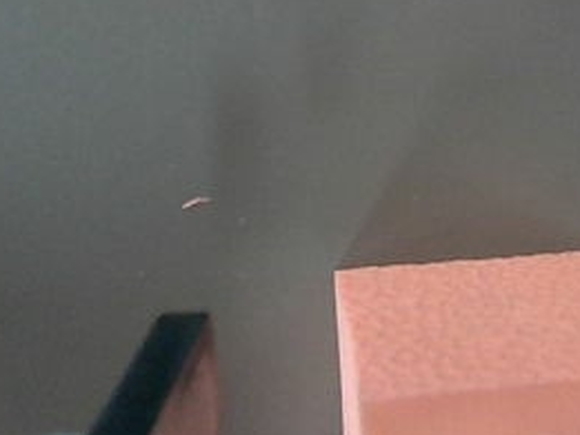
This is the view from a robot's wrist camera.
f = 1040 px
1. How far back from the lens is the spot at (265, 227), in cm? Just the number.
20.9
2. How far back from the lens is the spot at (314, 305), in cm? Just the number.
21.3
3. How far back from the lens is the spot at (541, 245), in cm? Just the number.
21.0
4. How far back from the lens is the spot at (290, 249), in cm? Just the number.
21.0
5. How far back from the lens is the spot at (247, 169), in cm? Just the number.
20.6
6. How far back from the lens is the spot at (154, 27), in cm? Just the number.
19.9
